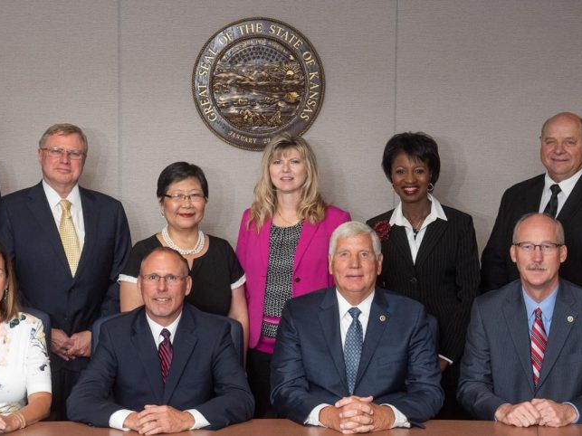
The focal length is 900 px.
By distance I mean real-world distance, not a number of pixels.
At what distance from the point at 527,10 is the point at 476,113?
66cm

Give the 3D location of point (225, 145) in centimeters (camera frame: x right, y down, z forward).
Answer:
(-38, -42, 524)

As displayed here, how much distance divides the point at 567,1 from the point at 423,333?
2.69 metres

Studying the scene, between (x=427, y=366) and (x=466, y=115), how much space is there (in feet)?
7.37

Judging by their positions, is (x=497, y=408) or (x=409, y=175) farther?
(x=409, y=175)

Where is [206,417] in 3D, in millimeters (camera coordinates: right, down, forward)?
(-283, 671, 3020)

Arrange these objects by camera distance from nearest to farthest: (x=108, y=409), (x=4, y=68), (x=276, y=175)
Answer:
(x=108, y=409) → (x=276, y=175) → (x=4, y=68)

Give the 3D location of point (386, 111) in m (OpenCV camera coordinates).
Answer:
(0.56, -0.62, 5.27)

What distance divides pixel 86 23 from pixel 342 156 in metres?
1.67

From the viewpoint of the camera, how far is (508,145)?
530cm

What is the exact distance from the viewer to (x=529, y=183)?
177 inches

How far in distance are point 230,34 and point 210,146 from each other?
2.15ft

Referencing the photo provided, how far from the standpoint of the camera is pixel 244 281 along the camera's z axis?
408 cm

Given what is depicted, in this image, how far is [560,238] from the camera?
354 cm

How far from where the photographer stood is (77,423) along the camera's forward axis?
3014mm

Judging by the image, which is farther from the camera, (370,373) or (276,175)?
(276,175)

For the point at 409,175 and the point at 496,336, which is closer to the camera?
the point at 496,336

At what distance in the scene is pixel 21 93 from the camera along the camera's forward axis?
5.11m

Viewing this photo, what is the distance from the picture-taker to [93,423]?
9.76 feet

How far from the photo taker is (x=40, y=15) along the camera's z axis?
16.8 ft

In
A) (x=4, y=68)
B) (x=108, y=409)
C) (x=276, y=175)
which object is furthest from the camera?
(x=4, y=68)

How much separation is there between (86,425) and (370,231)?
52.1 inches

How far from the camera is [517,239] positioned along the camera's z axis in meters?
3.57
